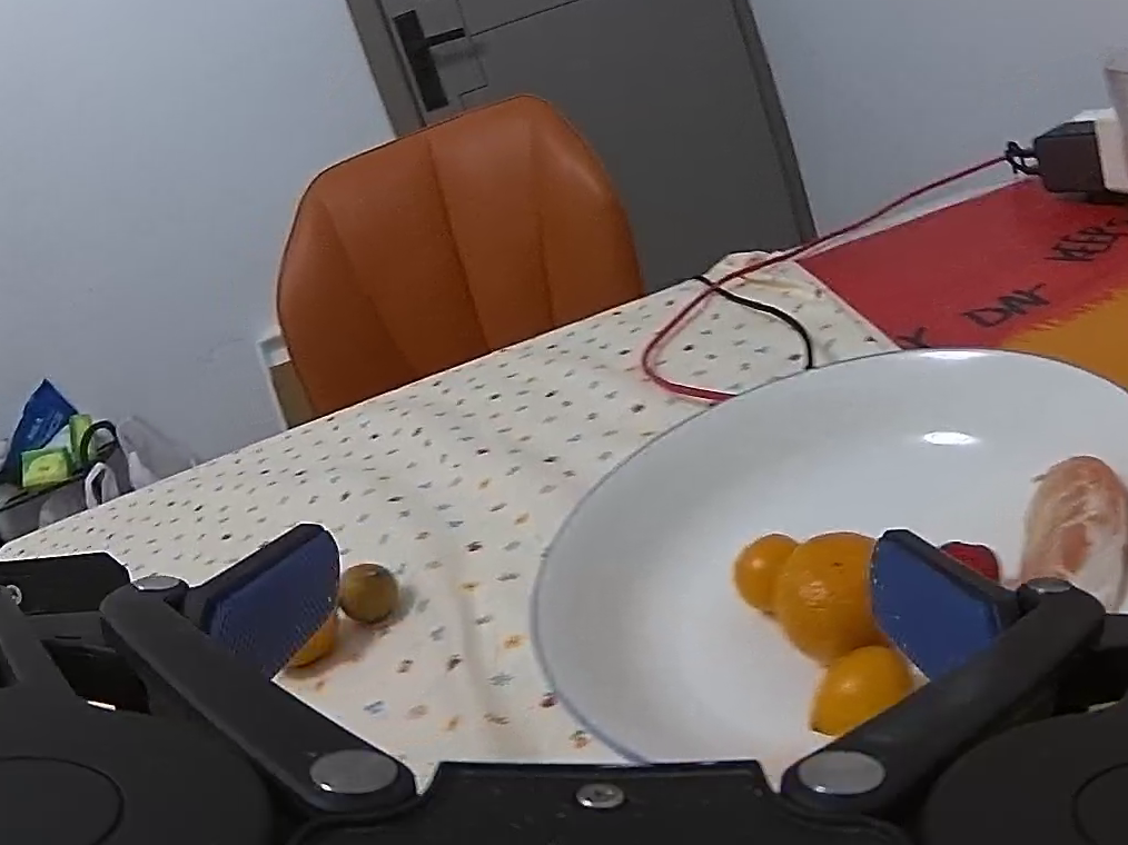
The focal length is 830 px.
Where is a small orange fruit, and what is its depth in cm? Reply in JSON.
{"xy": [758, 566], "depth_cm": 25.8}
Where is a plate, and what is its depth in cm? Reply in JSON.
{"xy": [931, 441], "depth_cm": 29.7}
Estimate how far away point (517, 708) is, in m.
0.263
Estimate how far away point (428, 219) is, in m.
1.096
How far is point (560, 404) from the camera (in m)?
0.493
